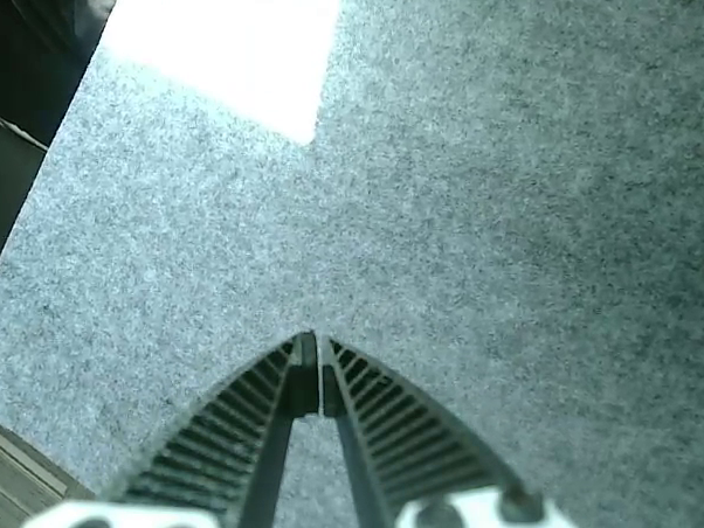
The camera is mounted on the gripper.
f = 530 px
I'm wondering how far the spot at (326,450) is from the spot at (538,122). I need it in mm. 193 mm
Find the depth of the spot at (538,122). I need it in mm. 258 mm
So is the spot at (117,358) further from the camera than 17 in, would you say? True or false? false
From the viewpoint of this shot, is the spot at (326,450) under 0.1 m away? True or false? false
